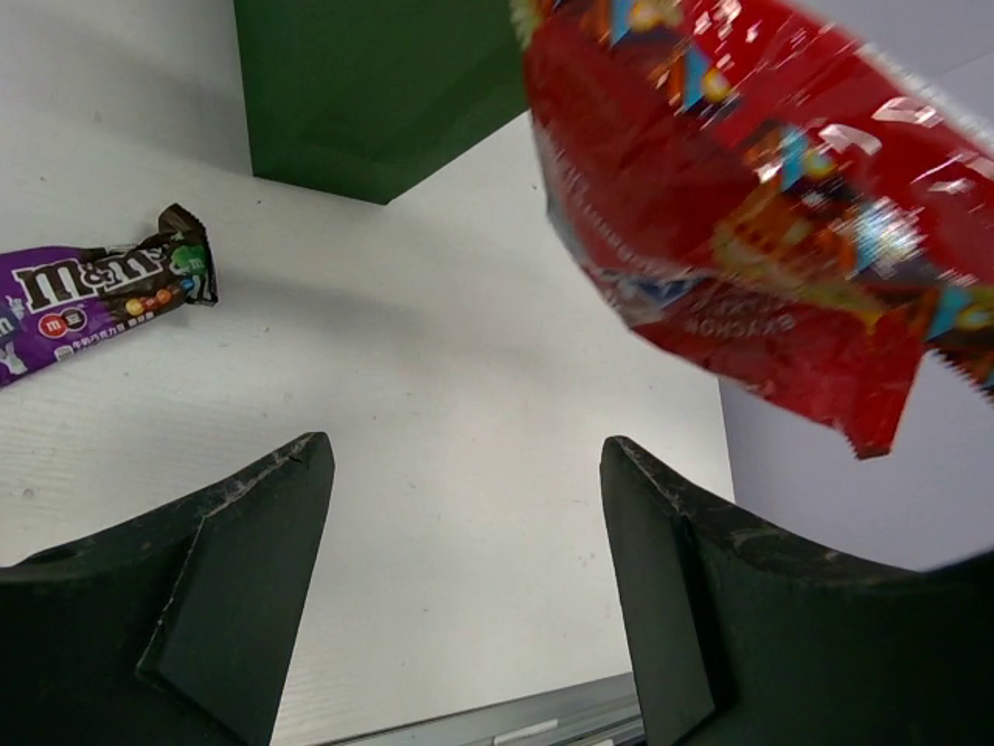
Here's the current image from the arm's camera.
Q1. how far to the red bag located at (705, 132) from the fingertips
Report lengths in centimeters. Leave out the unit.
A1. 11.0

